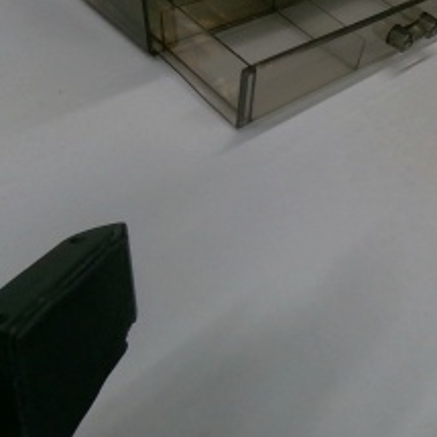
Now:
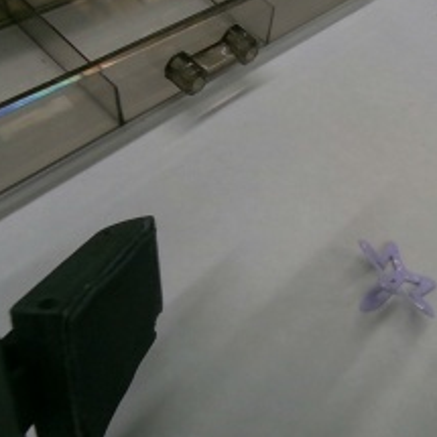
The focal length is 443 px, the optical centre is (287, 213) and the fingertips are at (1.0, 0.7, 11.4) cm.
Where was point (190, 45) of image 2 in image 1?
[399, 22]
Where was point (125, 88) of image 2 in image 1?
[368, 42]
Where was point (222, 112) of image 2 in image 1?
[413, 69]
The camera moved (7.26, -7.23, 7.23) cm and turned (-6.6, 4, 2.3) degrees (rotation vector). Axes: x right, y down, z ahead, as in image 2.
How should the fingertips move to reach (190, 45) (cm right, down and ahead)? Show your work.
Match in image 1: (399, 22)
Lens distortion: small
Corrected for the turn = (399, 22) rotated by (6.6, -4, -2.3) degrees = (363, -43)
Disparity in x = 363 - 190 = 173 px
Pixels from centre = 363 - 287 = 76 px
Depth = (focal length * move right - pixels from centre * move ahead) / disparity = (443 * 7.26 - 76 * 7.23) / 173 = (3216.18 - 549.48) / 173 = 2666.7 / 173 = 15.4 cm
Right of the camera = (x - centre x) * depth / focal length = (190 - 287) * 15.4 / 443 = -3.4 cm
Down from the camera = (y - centre y) * depth / focal length = (45 - 213) * 15.4 / 443 = -5.8 cm
From the fingertips = (right, down, depth) - fingertips = (-3.4, -5.8, 15.4) - (1.0, 0.7, 11.4) = (-4.4, -6.5, 4.0) cm
Between the fingers? no
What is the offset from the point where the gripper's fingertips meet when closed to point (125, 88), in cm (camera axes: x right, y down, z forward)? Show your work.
Match in image 1: (368, 42)
Lens distortion: small
Corrected for the turn = (368, 42) rotated by (6.6, -4, -2.3) degrees = (332, -20)
Disparity in x = 332 - 125 = 207 px
Pixels from centre = 332 - 287 = 45 px
Depth = (focal length * move right - pixels from centre * move ahead) / disparity = (443 * 7.26 - 45 * 7.23) / 207 = (3216.18 - 325.35) / 207 = 2890.83 / 207 = 14.0 cm
Right of the camera = (x - centre x) * depth / focal length = (125 - 287) * 14.0 / 443 = -5.1 cm
Down from the camera = (y - centre y) * depth / focal length = (88 - 213) * 14.0 / 443 = -4.0 cm
From the fingertips = (right, down, depth) - fingertips = (-5.1, -4.0, 14.0) - (1.0, 0.7, 11.4) = (-6.1, -4.7, 2.6) cm
Between the fingers? no
